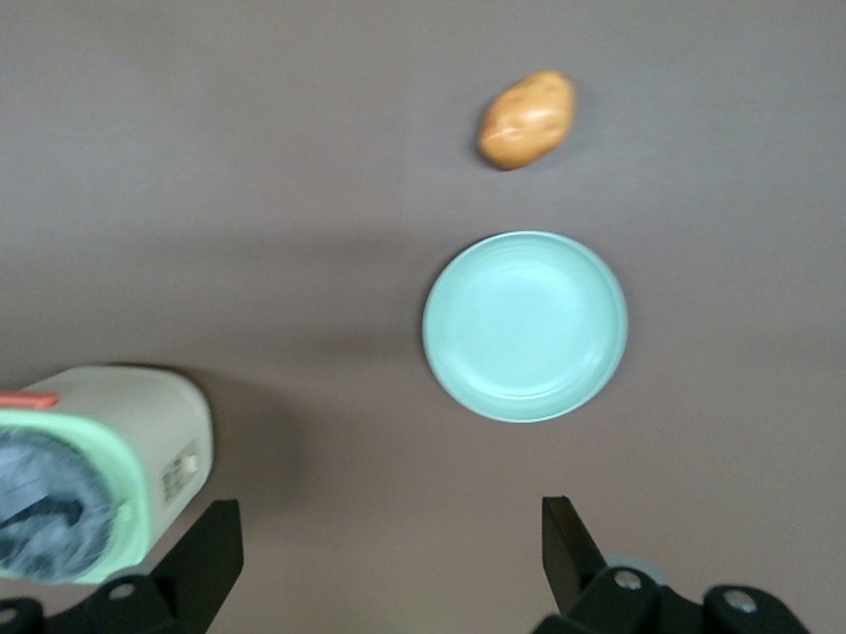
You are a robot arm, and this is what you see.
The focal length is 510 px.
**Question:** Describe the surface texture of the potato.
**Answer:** smooth and shiny

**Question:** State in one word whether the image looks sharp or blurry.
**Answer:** blurry

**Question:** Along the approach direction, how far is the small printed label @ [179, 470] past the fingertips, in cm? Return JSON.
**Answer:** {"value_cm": 32.5}

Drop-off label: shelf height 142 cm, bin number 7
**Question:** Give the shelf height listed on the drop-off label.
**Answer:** 142 cm

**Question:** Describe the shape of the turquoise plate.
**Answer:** The plate is round.

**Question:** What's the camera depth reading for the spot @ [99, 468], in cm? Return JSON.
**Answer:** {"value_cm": 41.7}

